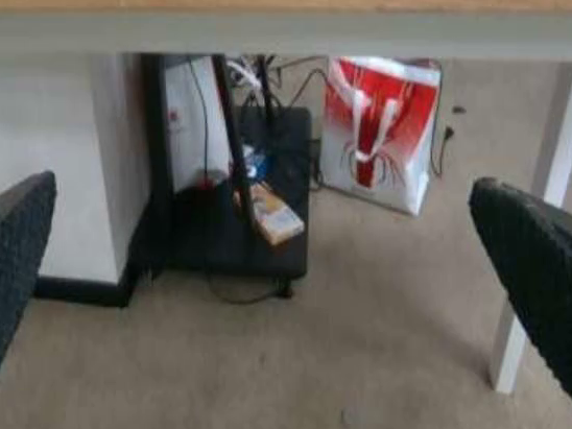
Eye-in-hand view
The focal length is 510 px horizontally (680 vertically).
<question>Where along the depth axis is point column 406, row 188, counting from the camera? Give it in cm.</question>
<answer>The camera is 135.6 cm from point column 406, row 188.</answer>
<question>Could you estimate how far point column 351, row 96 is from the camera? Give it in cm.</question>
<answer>Its depth is about 132.5 cm.</answer>
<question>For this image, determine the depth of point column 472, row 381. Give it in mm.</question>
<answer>Approximately 1013 mm.</answer>
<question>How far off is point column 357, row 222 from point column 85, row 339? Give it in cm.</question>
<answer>Looks like 70.8 cm.</answer>
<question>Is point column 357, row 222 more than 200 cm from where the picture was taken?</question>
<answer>No.</answer>
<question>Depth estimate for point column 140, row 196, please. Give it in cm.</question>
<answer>About 118.6 cm.</answer>
